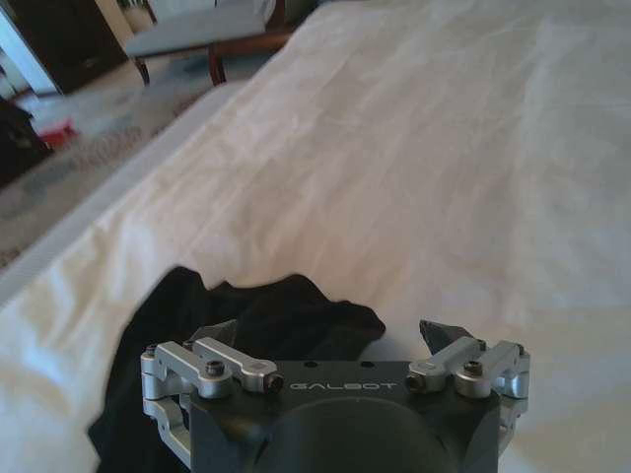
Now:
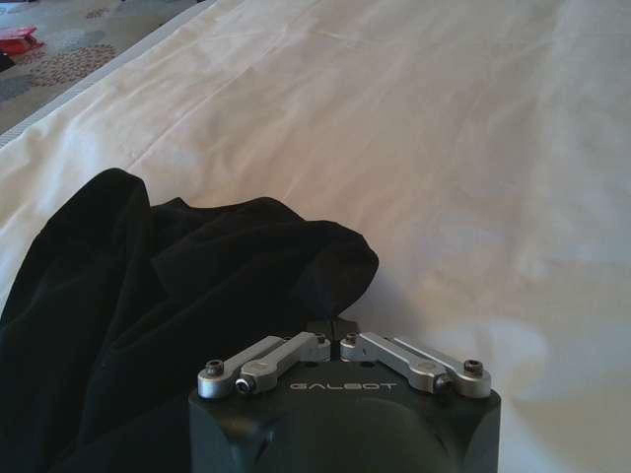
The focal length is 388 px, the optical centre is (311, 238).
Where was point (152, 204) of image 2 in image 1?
[207, 290]
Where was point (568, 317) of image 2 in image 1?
[548, 358]
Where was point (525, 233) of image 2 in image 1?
[510, 287]
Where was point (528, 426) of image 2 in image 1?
[520, 450]
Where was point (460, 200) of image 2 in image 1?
[455, 263]
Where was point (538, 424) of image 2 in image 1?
[528, 448]
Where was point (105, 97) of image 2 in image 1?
[151, 193]
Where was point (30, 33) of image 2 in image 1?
[69, 126]
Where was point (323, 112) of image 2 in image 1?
[335, 194]
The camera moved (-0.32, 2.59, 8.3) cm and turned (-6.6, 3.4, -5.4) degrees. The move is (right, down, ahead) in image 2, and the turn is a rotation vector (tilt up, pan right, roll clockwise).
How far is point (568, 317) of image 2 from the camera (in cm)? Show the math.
In image 1: (548, 358)
Lens distortion: small
Without the rotation = (548, 358) rotated by (6.6, -3.4, 5.4) degrees = (502, 327)
Parallax in x = 502 - 568 = -66 px
Pixels from centre = 502 - 311 = 191 px
Depth = (focal length · move right - pixels from centre · move ahead) / parallax = (388 · (-0.32) - 191 · 8.3) / (-66) = (-124.16 - 1585.3) / (-66) = -1709.46 / (-66) = 25.9 cm
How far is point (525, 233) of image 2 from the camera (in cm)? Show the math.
In image 1: (510, 287)
Lens distortion: small
Without the rotation = (510, 287) rotated by (6.6, -3.4, 5.4) degrees = (477, 258)
Parallax in x = 477 - 525 = -48 px
Pixels from centre = 477 - 311 = 166 px
Depth = (focal length · move right - pixels from centre · move ahead) / parallax = (388 · (-0.32) - 166 · 8.3) / (-48) = (-124.16 - 1377.8) / (-48) = -1501.96 / (-48) = 31.3 cm
